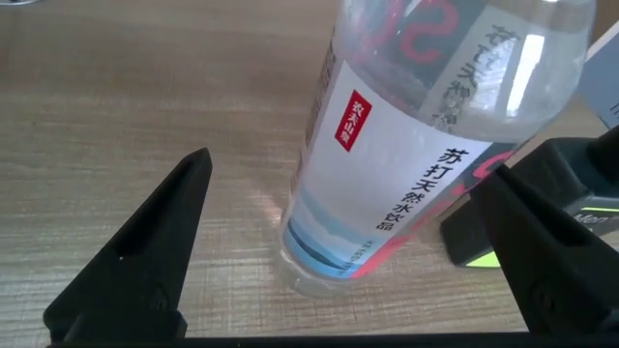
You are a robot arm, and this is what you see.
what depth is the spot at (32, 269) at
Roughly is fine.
0.16 m.
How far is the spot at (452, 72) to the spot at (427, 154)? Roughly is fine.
0.02 m.
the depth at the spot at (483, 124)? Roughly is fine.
0.07 m.
